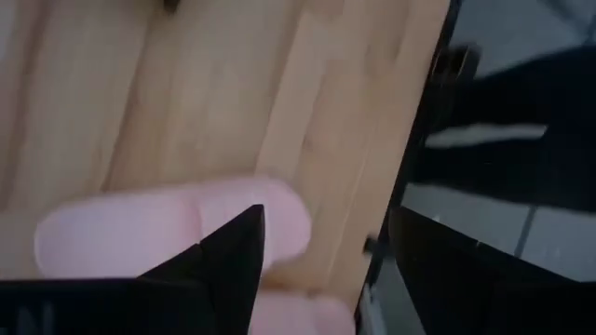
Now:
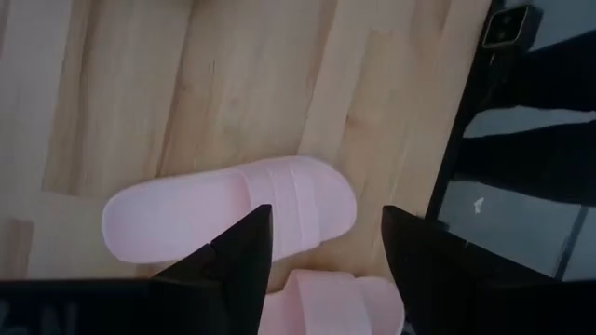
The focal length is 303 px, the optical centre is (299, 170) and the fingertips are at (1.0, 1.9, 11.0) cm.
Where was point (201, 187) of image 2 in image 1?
[151, 205]
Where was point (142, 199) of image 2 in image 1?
[85, 215]
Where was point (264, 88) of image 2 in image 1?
[222, 108]
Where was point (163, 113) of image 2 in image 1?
[113, 127]
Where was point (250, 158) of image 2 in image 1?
[204, 176]
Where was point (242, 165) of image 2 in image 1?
[196, 182]
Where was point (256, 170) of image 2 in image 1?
[210, 189]
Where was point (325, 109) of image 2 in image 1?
[283, 130]
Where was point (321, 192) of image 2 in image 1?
[276, 211]
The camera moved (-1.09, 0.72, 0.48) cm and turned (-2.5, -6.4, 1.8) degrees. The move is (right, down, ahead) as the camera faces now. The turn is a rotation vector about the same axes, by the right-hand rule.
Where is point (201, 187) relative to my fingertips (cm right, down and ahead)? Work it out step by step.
Same point in image 1: (151, 205)
Lens distortion: small
Without the rotation = (151, 205) rotated by (2.5, 6.4, -1.8) degrees = (192, 194)
Parallax in x = 192 - 201 = -9 px, too small to triangulate
Estimated depth ≈ 29.1 cm
Right of the camera = (x - centre x) · depth / focal length = (201 - 299) · 29.1 / 303 = -9.4 cm
Down from the camera = (y - centre y) · depth / focal length = (187 - 170) · 29.1 / 303 = 1.6 cm
From the fingertips = (right, down, depth) - fingertips = (-9.4, 1.6, 29.1) - (1.0, 1.9, 11.0) = (-10.4, -0.3, 18.1) cm
Between the fingers? no
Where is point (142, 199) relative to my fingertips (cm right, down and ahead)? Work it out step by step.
Same point in image 1: (85, 215)
Lens distortion: small
Without the rotation = (85, 215) rotated by (2.5, 6.4, -1.8) degrees = (134, 205)
Parallax in x = 134 - 142 = -8 px, too small to triangulate
Estimated depth ≈ 27.8 cm
Right of the camera = (x - centre x) · depth / focal length = (142 - 299) · 27.8 / 303 = -14.4 cm
Down from the camera = (y - centre y) · depth / focal length = (199 - 170) · 27.8 / 303 = 2.7 cm
From the fingertips = (right, down, depth) - fingertips = (-14.4, 2.7, 27.8) - (1.0, 1.9, 11.0) = (-15.4, 0.8, 16.8) cm
Between the fingers? no
